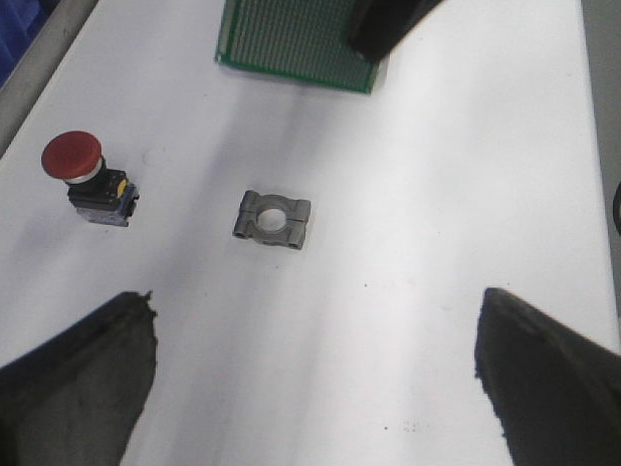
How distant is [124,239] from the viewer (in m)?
0.377

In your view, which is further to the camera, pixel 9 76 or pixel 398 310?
pixel 9 76

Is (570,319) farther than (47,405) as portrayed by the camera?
Yes

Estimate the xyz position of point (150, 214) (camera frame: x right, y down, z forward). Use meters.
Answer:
(-0.125, -0.015, 0.386)

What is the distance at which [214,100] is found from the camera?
0.439m

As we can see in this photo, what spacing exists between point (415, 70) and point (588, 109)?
5.80 inches

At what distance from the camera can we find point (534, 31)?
458 millimetres

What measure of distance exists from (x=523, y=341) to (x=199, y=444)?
26.8 cm

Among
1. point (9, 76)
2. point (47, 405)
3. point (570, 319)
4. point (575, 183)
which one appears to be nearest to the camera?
point (47, 405)

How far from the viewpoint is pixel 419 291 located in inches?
13.67

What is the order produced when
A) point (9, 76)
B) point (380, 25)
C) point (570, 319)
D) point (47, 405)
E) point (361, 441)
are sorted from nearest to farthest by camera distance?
point (47, 405) → point (380, 25) → point (361, 441) → point (570, 319) → point (9, 76)

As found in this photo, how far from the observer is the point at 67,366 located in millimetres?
77

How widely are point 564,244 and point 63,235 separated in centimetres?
37.2

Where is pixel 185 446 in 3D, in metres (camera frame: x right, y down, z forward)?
(-0.077, 0.131, 0.311)

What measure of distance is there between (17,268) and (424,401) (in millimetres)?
304

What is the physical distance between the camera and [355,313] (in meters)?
0.342

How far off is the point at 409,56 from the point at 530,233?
19.8cm

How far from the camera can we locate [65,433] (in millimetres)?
76

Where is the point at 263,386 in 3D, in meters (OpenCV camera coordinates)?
(-0.030, 0.099, 0.324)

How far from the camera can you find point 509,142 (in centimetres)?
40.1

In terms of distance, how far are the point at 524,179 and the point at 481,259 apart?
0.262 feet

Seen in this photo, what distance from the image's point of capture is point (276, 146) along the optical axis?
1.351 ft
